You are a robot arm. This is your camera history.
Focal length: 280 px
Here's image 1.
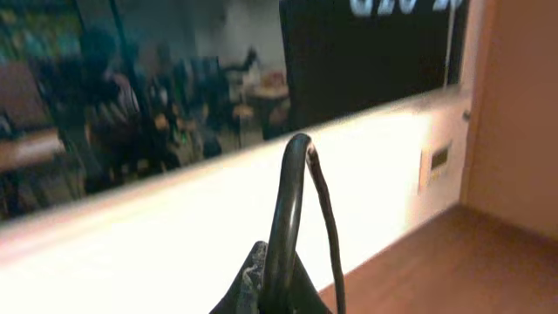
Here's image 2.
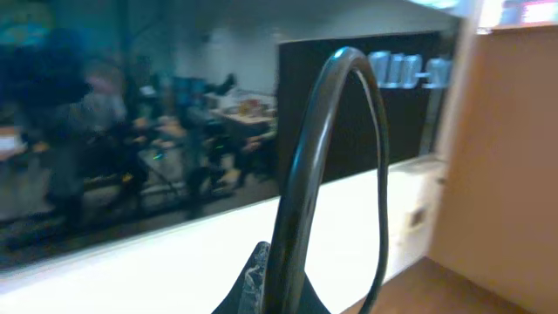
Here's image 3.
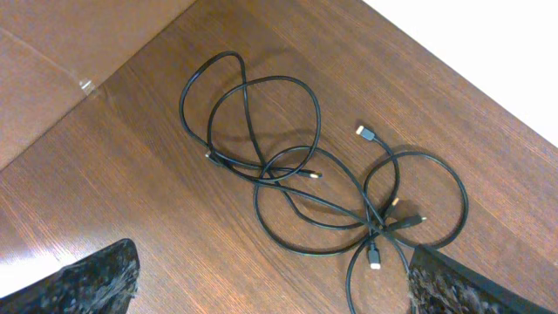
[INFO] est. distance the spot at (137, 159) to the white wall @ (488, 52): 53.4 cm.
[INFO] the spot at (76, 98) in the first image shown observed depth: 39.1 cm.
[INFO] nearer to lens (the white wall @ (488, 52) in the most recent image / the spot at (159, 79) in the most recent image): The white wall @ (488, 52) in the most recent image.
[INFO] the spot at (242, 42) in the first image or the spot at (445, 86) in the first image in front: The spot at (242, 42) in the first image.
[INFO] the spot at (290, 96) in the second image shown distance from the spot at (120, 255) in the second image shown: 38.7 cm.
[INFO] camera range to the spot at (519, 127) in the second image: 79.4 cm.
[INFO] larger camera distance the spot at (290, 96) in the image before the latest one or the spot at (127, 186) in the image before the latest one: The spot at (290, 96) in the image before the latest one.
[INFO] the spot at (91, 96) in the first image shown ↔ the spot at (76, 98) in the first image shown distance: 1.9 cm.
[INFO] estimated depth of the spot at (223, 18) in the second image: 42.9 cm.
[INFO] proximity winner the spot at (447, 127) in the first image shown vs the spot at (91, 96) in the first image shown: The spot at (91, 96) in the first image shown.
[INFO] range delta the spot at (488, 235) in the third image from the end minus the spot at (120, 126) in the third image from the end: 37.8 cm.
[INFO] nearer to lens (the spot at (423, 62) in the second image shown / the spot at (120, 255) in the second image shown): The spot at (120, 255) in the second image shown.
